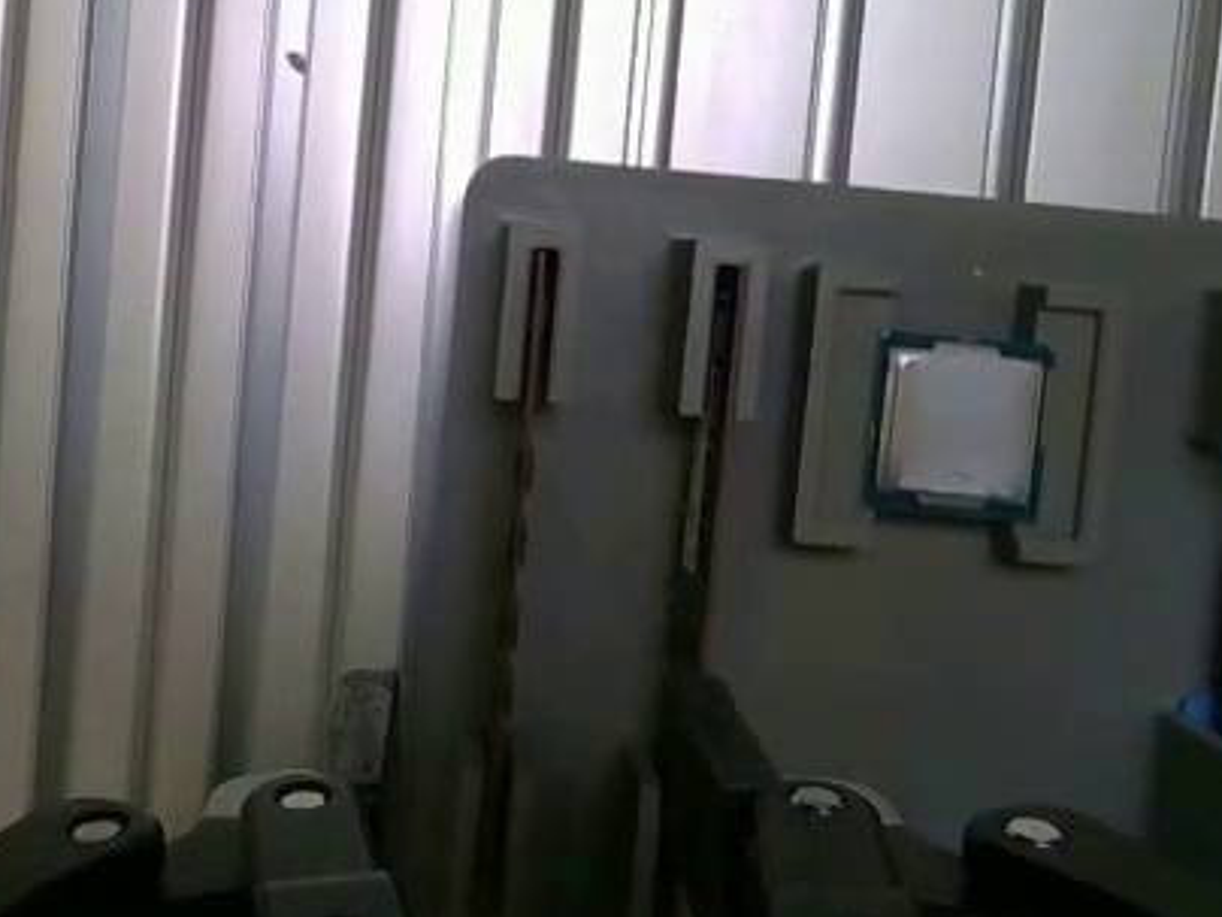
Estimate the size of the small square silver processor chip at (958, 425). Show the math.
True size: about 3.6 cm
Edge pixels: (952, 514), (964, 342)
Apparent size = sqrt((964 - 952)^2 + (514 - 342)^2) = 172 px
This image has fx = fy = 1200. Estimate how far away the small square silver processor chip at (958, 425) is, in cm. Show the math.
Distance = focal length * true size / apparent size = 1200 * 3.6 / 172 = 25.1 cm
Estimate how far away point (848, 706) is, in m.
0.256
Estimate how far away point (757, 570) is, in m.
0.255
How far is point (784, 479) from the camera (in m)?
0.253
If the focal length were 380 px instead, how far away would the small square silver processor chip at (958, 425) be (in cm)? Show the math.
Distance = focal length * true size / apparent size = 380 * 3.6 / 172 = 8.0 cm
